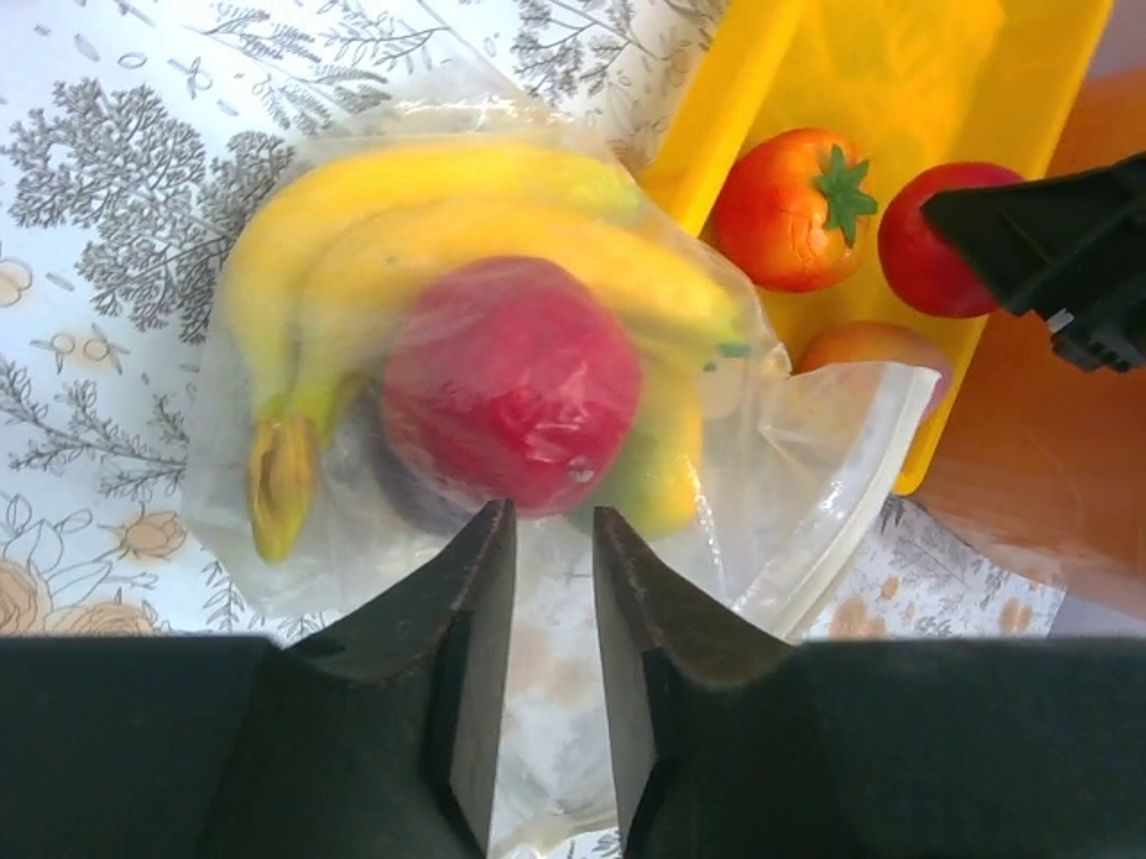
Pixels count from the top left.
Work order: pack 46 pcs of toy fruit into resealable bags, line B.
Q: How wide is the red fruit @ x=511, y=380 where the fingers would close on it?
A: roughly 6.9 centimeters
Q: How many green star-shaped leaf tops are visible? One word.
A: One
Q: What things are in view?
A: Fruit in a clear bag, a yellow tray with more fruit, black grippers, a patterned cloth
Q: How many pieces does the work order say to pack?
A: The work order says to pack 46 pieces.
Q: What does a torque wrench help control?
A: How tightly a fastener is turned
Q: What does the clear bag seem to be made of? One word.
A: Plastic
